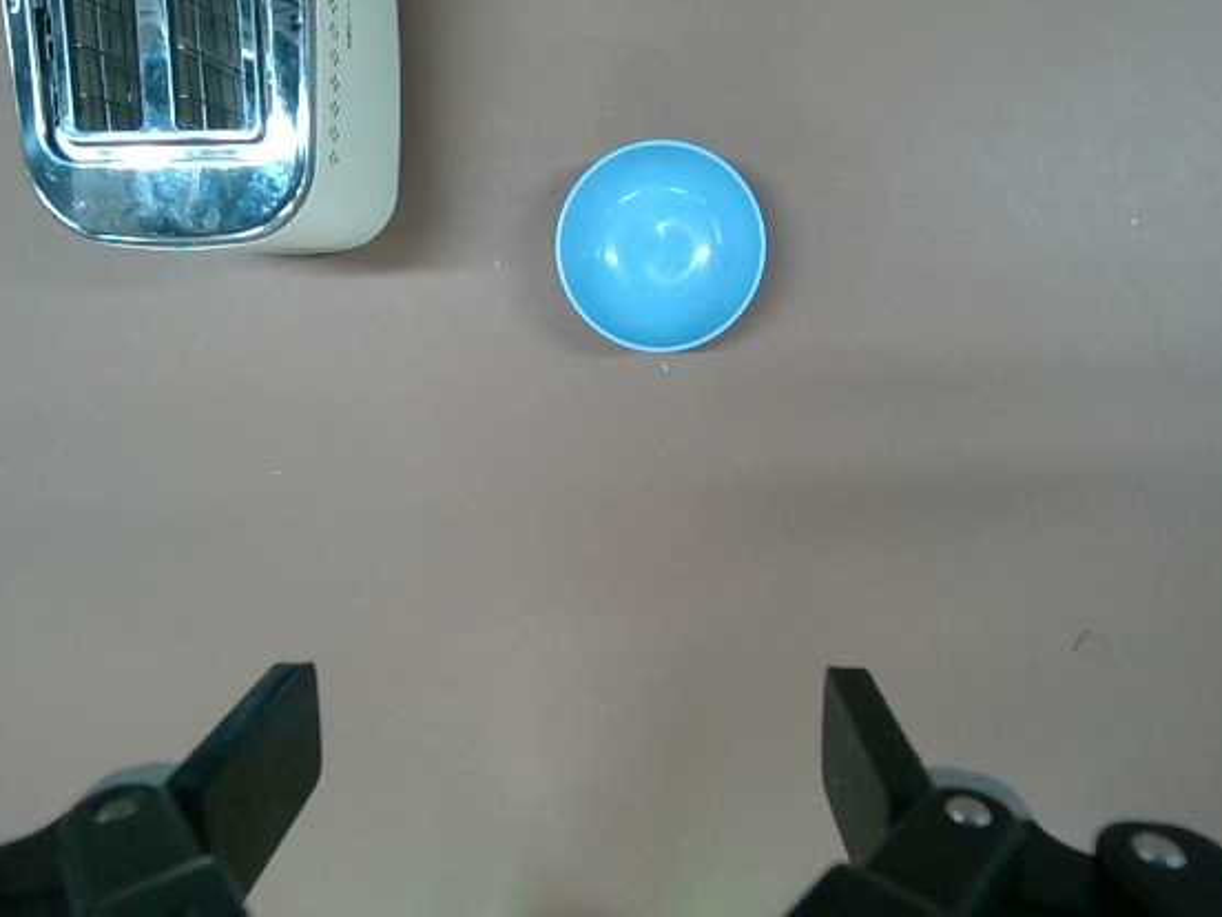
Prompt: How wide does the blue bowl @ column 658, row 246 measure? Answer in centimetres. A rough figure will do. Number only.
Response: 14

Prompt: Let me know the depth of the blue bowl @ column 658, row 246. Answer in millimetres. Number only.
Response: 588

